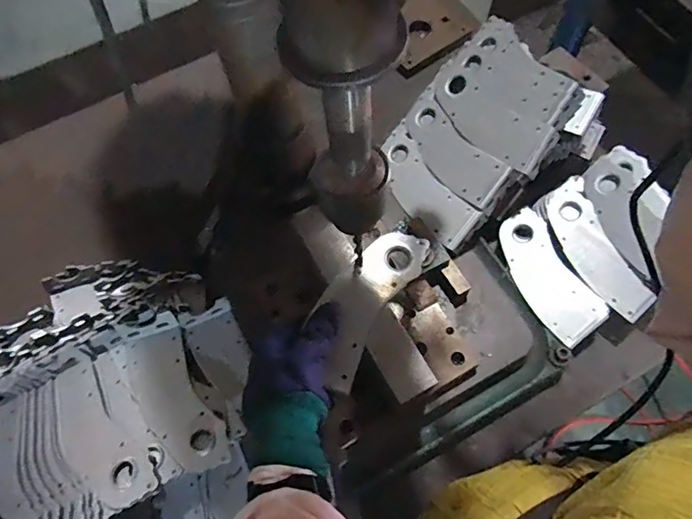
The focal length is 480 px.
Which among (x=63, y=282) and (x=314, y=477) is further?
(x=63, y=282)

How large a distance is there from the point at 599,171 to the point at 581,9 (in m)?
0.712

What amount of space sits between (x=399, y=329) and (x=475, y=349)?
152 millimetres

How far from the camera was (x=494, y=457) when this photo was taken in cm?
57.7

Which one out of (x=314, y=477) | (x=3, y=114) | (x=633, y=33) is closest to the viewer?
(x=314, y=477)

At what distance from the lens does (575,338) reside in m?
0.575

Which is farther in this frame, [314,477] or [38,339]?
[38,339]

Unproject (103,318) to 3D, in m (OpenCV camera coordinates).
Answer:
(-0.286, 0.069, 0.570)

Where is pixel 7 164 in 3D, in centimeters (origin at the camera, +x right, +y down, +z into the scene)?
(-52.2, -14.6, 74.3)

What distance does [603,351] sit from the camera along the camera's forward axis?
61.2cm

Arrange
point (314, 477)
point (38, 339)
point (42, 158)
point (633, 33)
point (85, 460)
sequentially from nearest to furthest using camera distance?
point (314, 477)
point (85, 460)
point (38, 339)
point (42, 158)
point (633, 33)

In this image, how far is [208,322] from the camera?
572mm

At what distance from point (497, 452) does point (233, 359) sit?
1.093 ft

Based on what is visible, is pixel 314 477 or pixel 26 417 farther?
pixel 26 417

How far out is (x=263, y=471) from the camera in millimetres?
365

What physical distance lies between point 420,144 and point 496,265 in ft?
0.617

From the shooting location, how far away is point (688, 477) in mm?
213

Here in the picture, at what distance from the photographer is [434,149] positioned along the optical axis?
2.084 ft

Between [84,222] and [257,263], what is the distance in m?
0.355

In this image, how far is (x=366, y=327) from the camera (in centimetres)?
44.5

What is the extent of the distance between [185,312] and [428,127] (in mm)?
391

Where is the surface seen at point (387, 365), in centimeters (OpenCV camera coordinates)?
(3.7, 9.6, 43.7)

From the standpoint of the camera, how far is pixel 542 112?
1.883 ft
